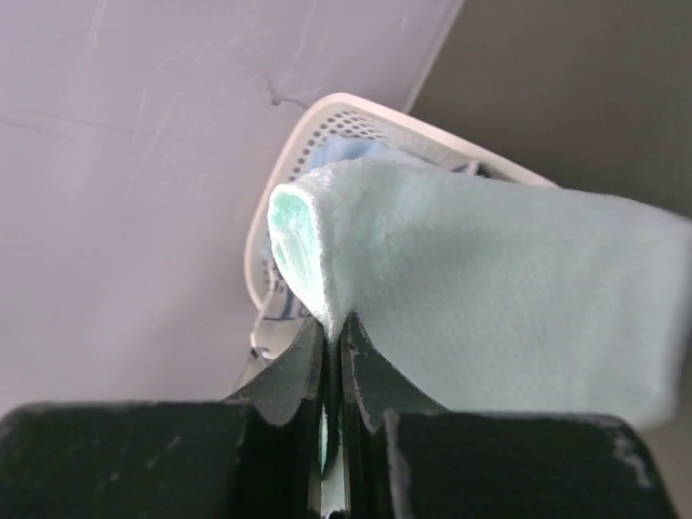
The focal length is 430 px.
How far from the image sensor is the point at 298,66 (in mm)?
449

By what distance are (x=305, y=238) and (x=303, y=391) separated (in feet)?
0.17

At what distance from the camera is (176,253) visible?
485 millimetres

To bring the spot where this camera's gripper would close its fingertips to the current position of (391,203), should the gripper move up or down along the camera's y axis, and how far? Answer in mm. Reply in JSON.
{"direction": "up", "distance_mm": 38}

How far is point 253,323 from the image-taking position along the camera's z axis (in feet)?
1.98

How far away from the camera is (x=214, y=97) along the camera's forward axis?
1.378ft

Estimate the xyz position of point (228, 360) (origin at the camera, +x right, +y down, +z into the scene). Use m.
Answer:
(-0.170, 0.142, 0.615)

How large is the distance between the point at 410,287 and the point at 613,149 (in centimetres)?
26.4

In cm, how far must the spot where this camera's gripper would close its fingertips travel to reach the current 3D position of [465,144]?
19.5

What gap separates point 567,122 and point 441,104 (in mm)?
133

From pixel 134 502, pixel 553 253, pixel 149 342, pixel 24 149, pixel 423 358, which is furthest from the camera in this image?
pixel 149 342

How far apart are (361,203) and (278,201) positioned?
0.03 metres

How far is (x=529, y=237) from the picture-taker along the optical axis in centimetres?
15.4

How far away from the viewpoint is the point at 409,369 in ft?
0.44

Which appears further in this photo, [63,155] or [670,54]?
[63,155]

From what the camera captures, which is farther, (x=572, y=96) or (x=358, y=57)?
(x=358, y=57)

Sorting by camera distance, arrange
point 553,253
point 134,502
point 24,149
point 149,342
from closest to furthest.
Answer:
point 134,502 → point 553,253 → point 24,149 → point 149,342

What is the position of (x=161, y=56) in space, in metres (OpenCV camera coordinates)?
(-0.166, -0.186, 0.378)

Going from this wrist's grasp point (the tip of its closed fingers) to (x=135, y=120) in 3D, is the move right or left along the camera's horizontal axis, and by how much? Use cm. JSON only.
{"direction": "left", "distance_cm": 19.3}

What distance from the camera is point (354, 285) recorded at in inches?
4.82

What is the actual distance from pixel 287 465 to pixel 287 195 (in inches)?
3.49

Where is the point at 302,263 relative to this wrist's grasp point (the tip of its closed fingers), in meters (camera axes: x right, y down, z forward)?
(-0.009, -0.020, -0.025)

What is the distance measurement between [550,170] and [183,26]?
340 millimetres

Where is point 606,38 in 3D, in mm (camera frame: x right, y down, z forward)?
(199, -172, 321)

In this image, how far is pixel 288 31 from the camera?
424mm

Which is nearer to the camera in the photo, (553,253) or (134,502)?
(134,502)

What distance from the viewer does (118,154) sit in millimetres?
400
